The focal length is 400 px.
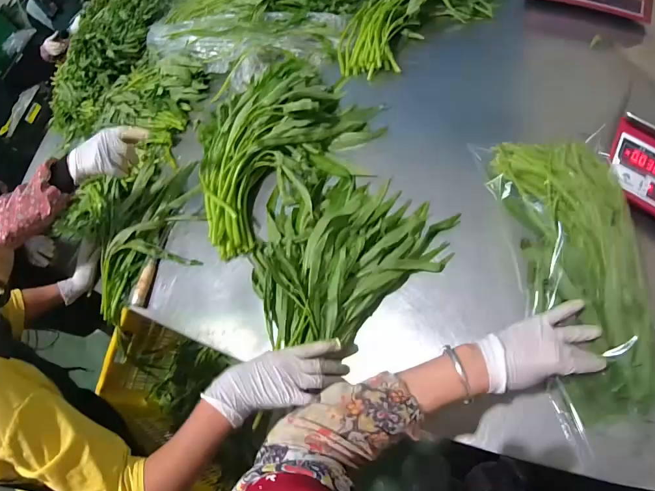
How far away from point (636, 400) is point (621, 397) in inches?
0.89

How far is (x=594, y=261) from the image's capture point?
37.4cm

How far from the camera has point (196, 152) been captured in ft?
2.626

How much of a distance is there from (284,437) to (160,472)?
215 millimetres

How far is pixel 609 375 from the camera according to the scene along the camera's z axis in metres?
0.352

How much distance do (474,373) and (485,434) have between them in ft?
0.495

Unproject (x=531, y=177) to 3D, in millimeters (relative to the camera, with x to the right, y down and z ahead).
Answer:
(270, -97, 480)

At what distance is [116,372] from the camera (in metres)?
1.015

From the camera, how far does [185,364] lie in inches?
45.01

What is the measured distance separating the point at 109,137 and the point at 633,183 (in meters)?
0.796

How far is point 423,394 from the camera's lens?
0.349m

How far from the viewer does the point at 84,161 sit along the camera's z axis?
574 mm

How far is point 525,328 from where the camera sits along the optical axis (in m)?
0.356

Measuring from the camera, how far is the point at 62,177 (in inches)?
22.90

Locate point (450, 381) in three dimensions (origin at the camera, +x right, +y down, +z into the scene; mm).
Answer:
(118, 129, 352)

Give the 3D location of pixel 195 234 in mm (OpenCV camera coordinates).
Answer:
(-243, -23, 711)

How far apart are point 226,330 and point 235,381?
0.576 ft
